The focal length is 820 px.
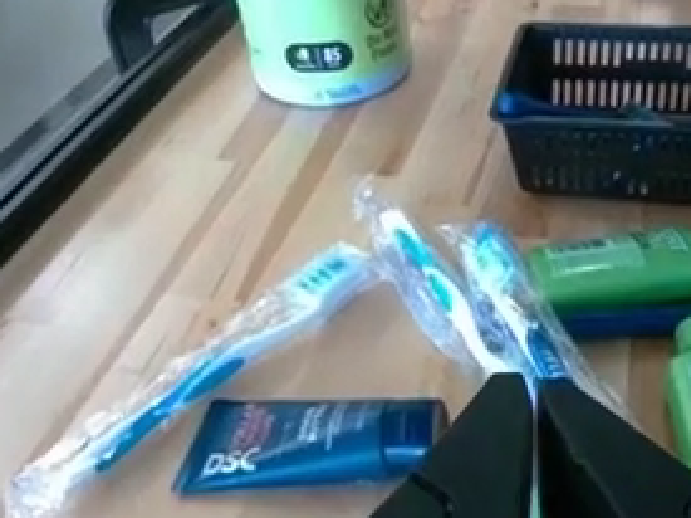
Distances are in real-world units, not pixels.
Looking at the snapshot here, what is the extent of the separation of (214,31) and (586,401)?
23.01 inches

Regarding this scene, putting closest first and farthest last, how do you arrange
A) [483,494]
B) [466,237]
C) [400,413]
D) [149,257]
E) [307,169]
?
[483,494] → [400,413] → [466,237] → [149,257] → [307,169]

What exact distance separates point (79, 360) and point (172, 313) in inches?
1.79

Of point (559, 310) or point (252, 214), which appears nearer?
point (559, 310)

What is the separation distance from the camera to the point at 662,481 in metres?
0.071

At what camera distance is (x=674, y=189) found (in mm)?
393

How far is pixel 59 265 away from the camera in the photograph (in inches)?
17.37

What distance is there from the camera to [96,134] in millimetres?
519

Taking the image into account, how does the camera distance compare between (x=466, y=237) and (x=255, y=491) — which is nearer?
(x=255, y=491)

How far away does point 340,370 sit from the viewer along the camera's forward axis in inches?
13.77

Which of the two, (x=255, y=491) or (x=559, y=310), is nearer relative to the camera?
(x=255, y=491)

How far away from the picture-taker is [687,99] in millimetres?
454

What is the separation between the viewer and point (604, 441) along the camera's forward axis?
0.081m

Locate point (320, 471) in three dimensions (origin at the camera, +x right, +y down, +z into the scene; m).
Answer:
(-0.008, 0.077, 0.295)

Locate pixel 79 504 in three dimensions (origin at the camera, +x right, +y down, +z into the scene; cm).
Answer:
(-9.9, 9.2, 31.7)

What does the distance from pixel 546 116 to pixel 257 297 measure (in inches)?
6.45

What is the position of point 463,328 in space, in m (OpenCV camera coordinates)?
(0.050, 0.029, 0.337)

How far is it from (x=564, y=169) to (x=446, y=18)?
260 mm

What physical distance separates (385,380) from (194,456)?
8.1 centimetres

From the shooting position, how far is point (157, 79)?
57.5 centimetres

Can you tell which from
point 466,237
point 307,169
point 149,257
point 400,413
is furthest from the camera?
point 307,169

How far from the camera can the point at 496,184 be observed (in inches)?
17.41
